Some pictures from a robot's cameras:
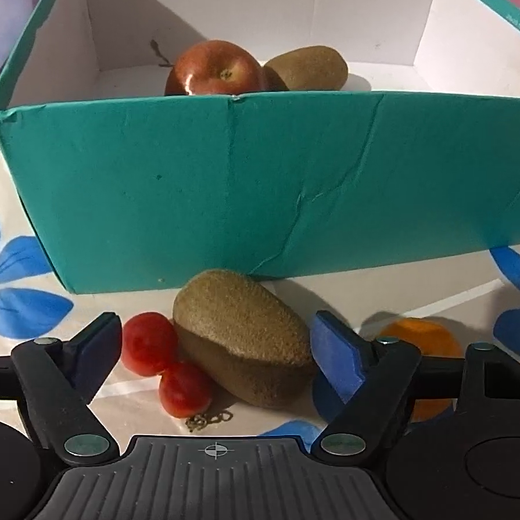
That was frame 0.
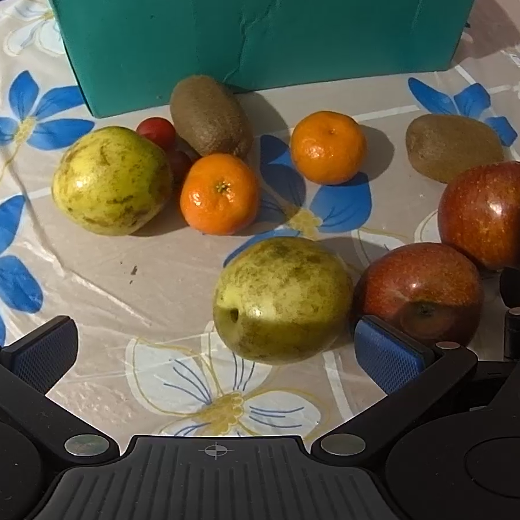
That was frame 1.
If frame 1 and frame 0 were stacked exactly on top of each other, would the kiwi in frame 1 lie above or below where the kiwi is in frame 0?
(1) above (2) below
(1) above
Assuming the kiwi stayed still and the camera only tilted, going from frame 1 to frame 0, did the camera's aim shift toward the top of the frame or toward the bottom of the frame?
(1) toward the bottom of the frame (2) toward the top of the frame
(2) toward the top of the frame
